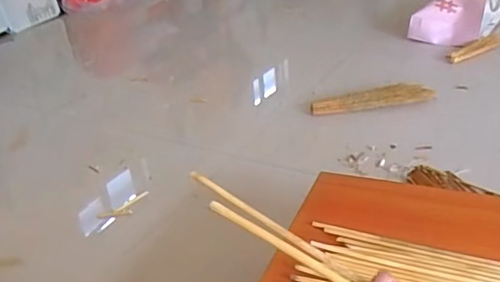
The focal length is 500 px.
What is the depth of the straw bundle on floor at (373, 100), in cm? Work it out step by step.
Edge pixels: (310, 108), (434, 90)
Physical size ≈ 40.5 cm
Size in pixels = √((434 − 310)² + (108 − 90)²) = 125 px
Depth = focal length × physical size / size in pixels = 500 × 40.5 / 125 = 162.0 cm
